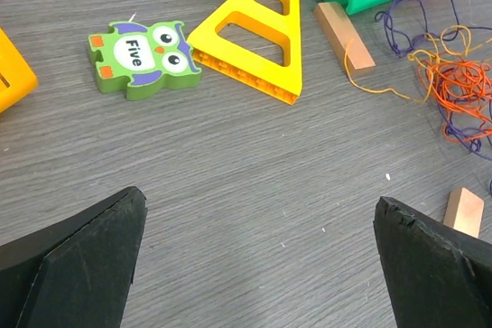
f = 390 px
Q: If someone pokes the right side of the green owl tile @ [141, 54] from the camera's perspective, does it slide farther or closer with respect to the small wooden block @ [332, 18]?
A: farther
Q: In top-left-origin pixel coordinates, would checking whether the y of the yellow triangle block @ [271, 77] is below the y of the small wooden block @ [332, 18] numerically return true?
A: no
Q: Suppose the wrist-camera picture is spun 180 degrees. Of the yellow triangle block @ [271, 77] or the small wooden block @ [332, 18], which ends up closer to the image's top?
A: the yellow triangle block
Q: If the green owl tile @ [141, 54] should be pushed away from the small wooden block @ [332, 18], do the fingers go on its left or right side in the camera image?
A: right
